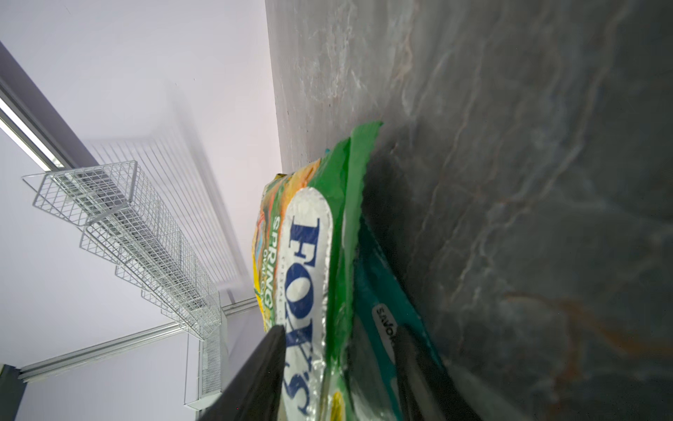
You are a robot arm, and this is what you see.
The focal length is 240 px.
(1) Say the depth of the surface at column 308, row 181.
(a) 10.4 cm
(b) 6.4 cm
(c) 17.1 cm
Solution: a
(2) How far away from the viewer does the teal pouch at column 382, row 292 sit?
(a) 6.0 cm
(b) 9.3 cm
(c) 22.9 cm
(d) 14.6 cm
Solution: b
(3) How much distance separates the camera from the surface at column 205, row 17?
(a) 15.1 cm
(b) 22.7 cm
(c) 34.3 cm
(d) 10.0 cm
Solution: c
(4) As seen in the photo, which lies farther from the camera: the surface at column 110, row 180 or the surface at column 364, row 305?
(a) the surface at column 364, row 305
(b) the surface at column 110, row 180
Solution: b
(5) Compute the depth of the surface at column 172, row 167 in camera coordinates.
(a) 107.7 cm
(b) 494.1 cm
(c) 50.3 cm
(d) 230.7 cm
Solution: c
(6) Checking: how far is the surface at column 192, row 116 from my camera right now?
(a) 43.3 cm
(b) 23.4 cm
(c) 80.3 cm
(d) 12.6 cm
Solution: a
